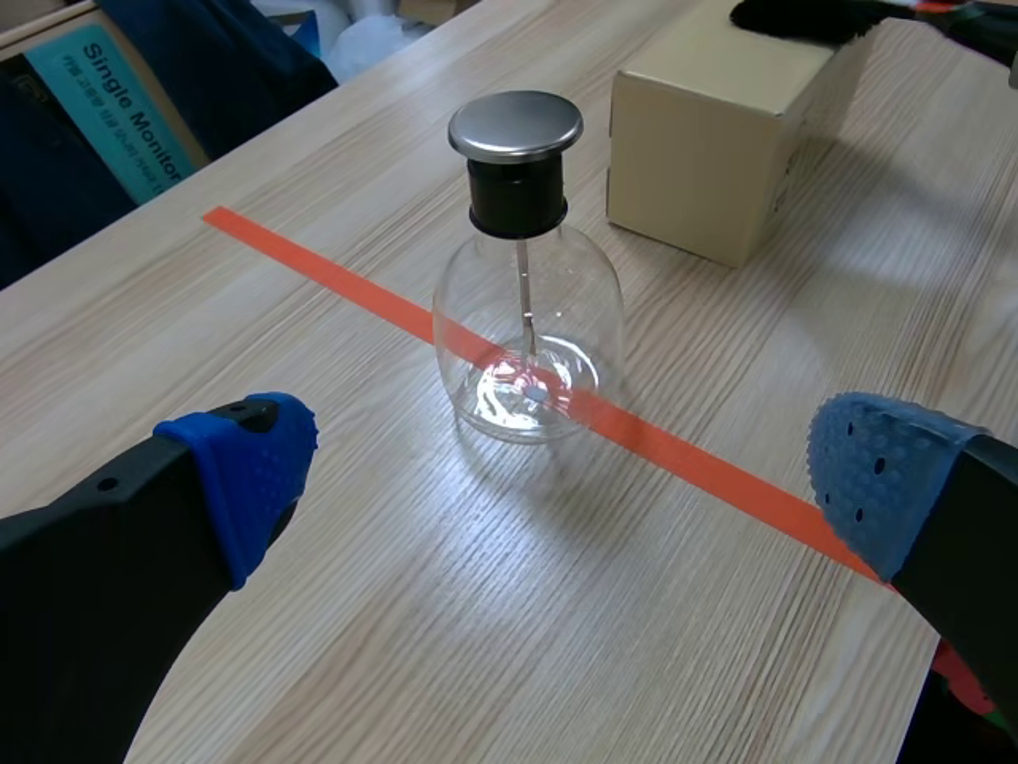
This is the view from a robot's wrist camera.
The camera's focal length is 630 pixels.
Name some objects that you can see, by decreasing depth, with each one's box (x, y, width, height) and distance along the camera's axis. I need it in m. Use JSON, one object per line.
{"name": "clear plastic bag", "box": [326, 16, 102, 68], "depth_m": 2.130}
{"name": "dark blue bag", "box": [0, 0, 336, 288], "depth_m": 0.563}
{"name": "beige cardboard box", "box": [0, 2, 208, 202], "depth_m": 0.532}
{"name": "beige cardboard box", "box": [608, 0, 264, 267], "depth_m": 0.331}
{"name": "red tape strip", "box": [204, 207, 674, 374], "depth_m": 0.287}
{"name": "clear glass pump bottle", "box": [433, 91, 191, 351], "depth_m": 0.267}

